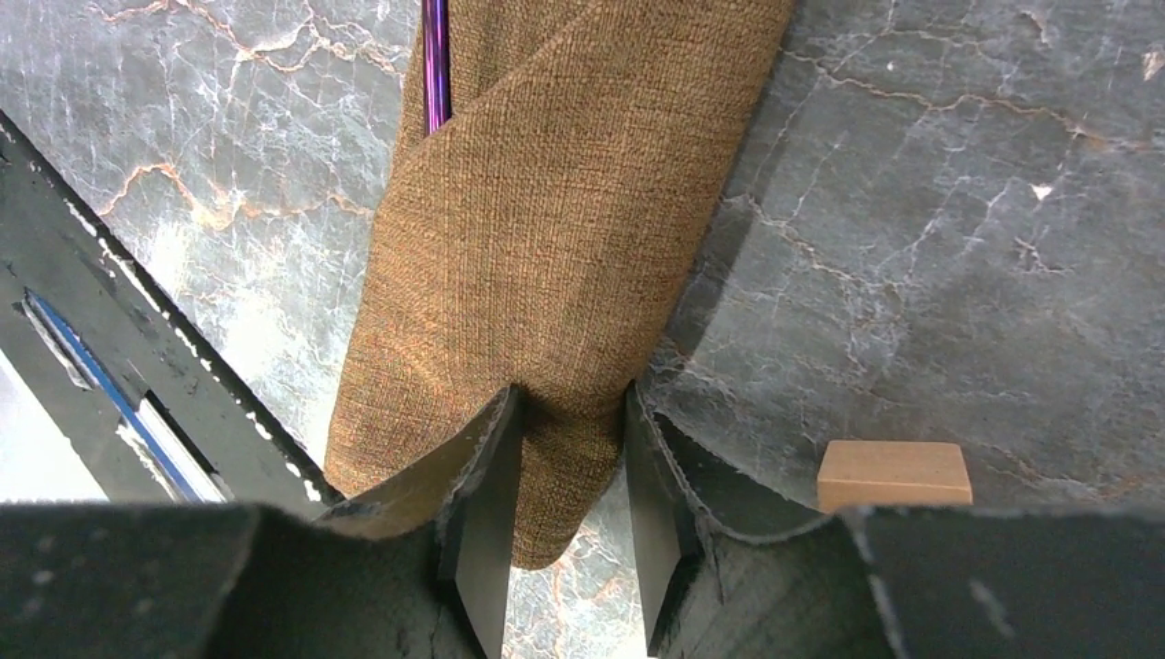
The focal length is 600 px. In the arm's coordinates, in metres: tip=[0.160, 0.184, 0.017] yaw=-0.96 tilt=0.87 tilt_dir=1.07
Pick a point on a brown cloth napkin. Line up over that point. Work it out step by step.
Brown cloth napkin: at (547, 205)
Spot straight below the gripper: (573, 398)
Error right in the picture ≈ 0.004 m
Error up in the picture ≈ 0.046 m
Picture right, in the arm's axes = (cos(yaw), sin(yaw)) = (cos(-0.96), sin(-0.96)) = (0.574, -0.819)
Picture up, in the arm's axes = (-sin(yaw), cos(yaw)) = (0.819, 0.574)
Move = error right · picture right + error up · picture up = 0.004 · (0.574, -0.819) + 0.046 · (0.819, 0.574) = (0.040, 0.023) m
Goal = tip + move = (0.160, 0.184) + (0.040, 0.023) = (0.200, 0.207) m
Distance to move = √(0.040² + 0.023²) = 0.046 m
Lined up already (within 0.02 m)? 0.046 ≥ 0.02, so no
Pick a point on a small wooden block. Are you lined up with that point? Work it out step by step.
Small wooden block: at (875, 472)
Spot straight below the gripper: (573, 398)
Error right in the picture ≈ 0.069 m
Error up in the picture ≈ -0.006 m
Picture right, in the arm's axes = (cos(yaw), sin(yaw)) = (cos(-0.96), sin(-0.96)) = (0.574, -0.819)
Picture up, in the arm's axes = (-sin(yaw), cos(yaw)) = (0.819, 0.574)
Move = error right · picture right + error up · picture up = 0.069 · (0.574, -0.819) + (-0.006) · (0.819, 0.574) = (0.035, -0.060) m
Goal = tip + move = (0.160, 0.184) + (0.035, -0.060) = (0.195, 0.124) m
Distance to move = √(0.035² + (-0.060)²) = 0.069 m
Lined up (within 0.02 m)? 0.069 ≥ 0.02, so no
